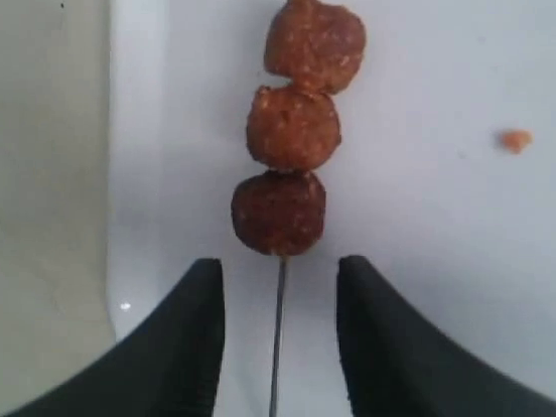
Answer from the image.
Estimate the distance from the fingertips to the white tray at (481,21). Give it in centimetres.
It measures 7.9 centimetres.
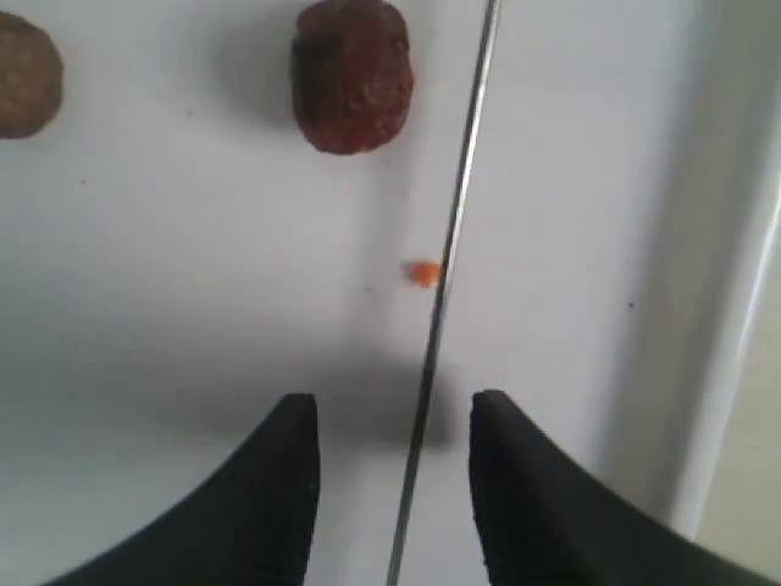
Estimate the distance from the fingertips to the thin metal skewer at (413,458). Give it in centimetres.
It measures 1.5 centimetres.
